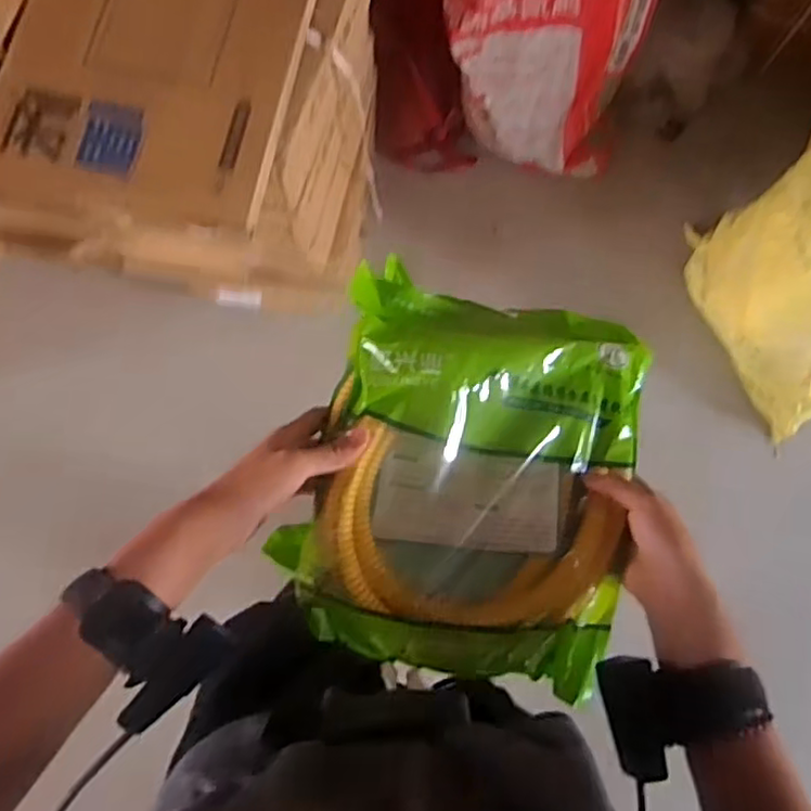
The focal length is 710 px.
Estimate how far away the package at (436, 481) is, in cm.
53.1
